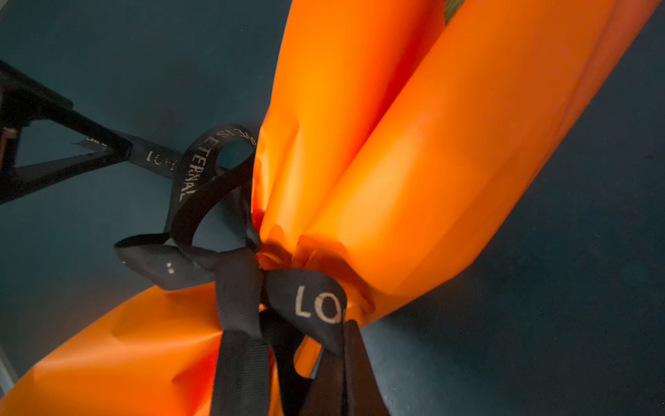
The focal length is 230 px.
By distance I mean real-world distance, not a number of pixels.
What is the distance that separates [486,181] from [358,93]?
0.191 feet

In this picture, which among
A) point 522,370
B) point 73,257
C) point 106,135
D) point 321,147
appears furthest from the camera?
point 73,257

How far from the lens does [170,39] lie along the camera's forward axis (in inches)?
10.35

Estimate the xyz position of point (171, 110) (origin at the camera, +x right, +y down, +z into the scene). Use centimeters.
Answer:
(-17.2, -8.8, 24.0)

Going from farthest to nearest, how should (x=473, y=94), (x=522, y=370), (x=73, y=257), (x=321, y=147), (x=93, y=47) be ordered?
(x=93, y=47) > (x=73, y=257) > (x=522, y=370) > (x=321, y=147) > (x=473, y=94)

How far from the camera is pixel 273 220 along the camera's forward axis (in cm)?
12.0

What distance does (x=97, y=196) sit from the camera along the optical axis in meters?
0.235

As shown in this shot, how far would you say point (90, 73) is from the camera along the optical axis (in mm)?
277

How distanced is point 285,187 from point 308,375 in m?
0.075

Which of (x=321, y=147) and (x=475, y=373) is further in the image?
(x=475, y=373)

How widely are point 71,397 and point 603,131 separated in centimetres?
33.1

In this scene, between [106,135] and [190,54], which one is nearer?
[106,135]

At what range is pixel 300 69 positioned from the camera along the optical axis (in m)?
0.102

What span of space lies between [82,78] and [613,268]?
527mm

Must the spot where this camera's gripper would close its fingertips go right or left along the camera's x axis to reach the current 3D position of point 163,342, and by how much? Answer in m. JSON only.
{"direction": "left", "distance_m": 0.076}

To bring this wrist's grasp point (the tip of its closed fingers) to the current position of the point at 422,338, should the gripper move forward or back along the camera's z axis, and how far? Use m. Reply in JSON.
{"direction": "forward", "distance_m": 0.062}

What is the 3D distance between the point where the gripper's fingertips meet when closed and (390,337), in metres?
0.084

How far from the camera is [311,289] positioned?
3.38 inches

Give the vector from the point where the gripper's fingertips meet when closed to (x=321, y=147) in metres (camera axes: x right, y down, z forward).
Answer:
(-0.006, -0.073, 0.010)

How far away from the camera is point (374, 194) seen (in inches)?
3.45

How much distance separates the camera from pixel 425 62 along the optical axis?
0.258 ft

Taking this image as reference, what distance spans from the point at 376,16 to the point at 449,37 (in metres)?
0.030

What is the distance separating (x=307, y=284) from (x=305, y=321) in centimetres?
1.2

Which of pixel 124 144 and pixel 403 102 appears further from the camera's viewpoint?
pixel 124 144

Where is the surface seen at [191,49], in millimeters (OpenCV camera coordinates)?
(-160, -155, 254)

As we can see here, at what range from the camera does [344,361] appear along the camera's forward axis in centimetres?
7.7

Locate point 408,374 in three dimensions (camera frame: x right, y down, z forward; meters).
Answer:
(0.046, 0.106, 0.154)
